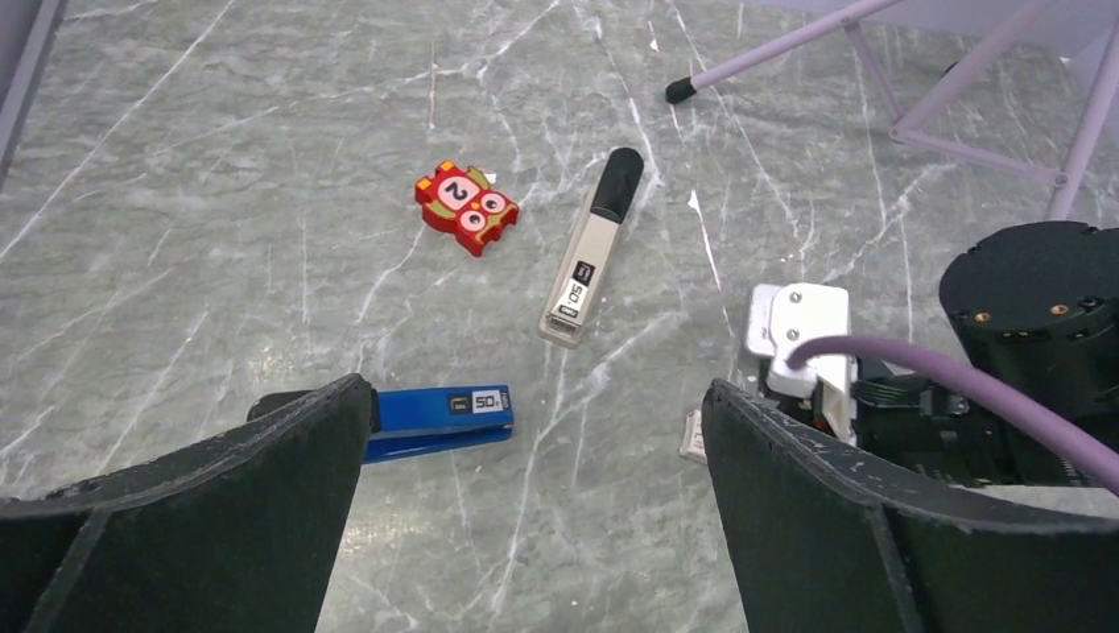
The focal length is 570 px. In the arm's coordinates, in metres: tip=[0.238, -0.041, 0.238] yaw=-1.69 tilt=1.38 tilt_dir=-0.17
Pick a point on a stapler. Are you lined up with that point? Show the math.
Stapler: pixel (437, 418)
Spot straight below the gripper: (461, 519)
Gap right in the image: about -0.022 m
Gap up in the image: about 0.048 m
Image right, in the arm's axes = (cos(yaw), sin(yaw)) = (cos(-1.69), sin(-1.69)) = (-0.119, -0.993)
Image up, in the arm's axes = (-sin(yaw), cos(yaw)) = (0.993, -0.119)
Move = gap right * image right + gap up * image up = -0.022 * (-0.119, -0.993) + 0.048 * (0.993, -0.119) = (0.050, 0.016) m
Target = tip + move = (0.238, -0.041) + (0.050, 0.016) = (0.288, -0.025) m
Distance to move = sqrt(0.050^2 + 0.016^2) = 0.052 m
Lined up (within 0.02 m)? 0.052 >= 0.02, so no
